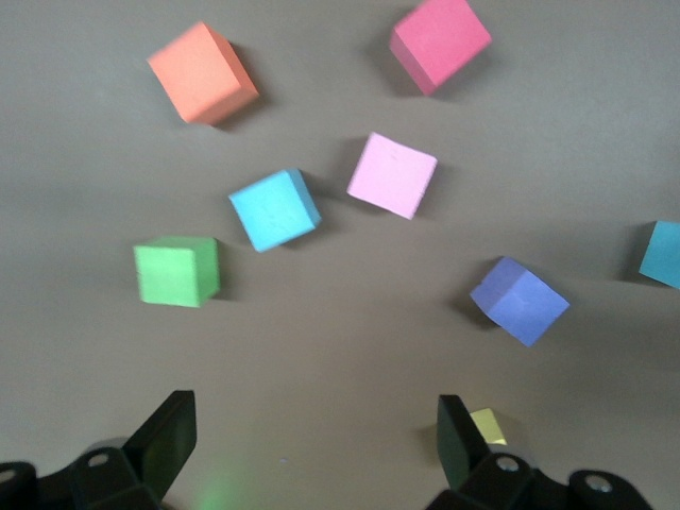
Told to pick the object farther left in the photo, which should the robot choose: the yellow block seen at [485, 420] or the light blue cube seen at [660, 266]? The yellow block.
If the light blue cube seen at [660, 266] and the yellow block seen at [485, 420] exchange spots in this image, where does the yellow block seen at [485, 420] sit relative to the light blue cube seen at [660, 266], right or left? Right.
